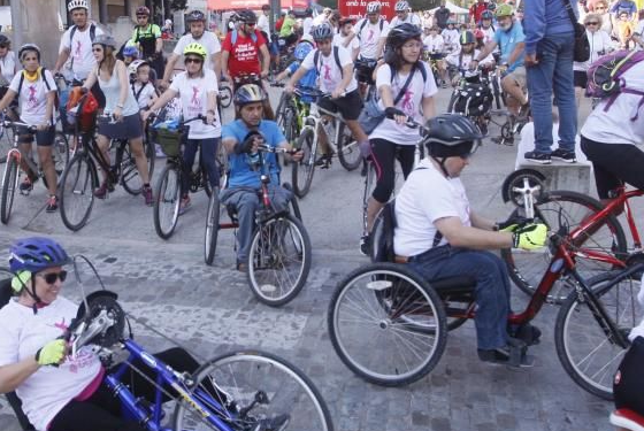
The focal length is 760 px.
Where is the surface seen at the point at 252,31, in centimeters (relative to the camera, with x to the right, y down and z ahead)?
(-116, -305, 1242)

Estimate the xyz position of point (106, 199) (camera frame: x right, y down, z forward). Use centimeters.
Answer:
(-255, -19, 872)

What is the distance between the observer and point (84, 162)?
7721 mm

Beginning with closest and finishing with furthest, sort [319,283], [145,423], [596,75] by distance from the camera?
1. [145,423]
2. [596,75]
3. [319,283]

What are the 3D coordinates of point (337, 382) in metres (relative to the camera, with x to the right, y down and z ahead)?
(0.08, 0.95, 4.43)

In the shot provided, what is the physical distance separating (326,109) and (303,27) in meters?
13.8

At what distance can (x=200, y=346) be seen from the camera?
4.87m

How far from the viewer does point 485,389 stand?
4391 millimetres

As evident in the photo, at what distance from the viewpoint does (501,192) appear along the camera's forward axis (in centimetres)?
708

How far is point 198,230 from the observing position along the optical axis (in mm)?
7608

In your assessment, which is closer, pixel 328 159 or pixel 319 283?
pixel 319 283

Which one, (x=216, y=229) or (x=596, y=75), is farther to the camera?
(x=216, y=229)

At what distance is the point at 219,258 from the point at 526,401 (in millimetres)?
3208

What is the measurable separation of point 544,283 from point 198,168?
425 cm

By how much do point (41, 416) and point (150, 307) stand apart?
2.31 m

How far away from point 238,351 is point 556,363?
89.8 inches

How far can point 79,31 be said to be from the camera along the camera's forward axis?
930cm

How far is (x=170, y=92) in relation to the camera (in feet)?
24.6

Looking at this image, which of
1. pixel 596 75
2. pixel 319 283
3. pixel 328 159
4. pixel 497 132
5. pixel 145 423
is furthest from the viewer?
pixel 497 132

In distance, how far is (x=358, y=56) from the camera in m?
10.7

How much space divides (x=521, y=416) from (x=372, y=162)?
2.80m

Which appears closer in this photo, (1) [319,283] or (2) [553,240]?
(2) [553,240]

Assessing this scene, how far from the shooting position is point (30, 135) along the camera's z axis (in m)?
7.82
